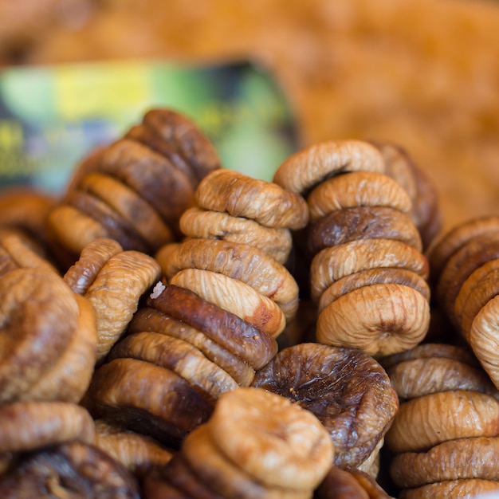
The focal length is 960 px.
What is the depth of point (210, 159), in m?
0.419
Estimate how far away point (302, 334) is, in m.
0.394
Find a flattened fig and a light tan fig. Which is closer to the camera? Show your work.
Flattened fig: pixel (335, 394), depth ≈ 35.4 cm
Light tan fig: pixel (272, 438), depth ≈ 30.1 cm
Compare the depths: 30.1 < 35.4
Answer: light tan fig
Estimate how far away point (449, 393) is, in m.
0.363
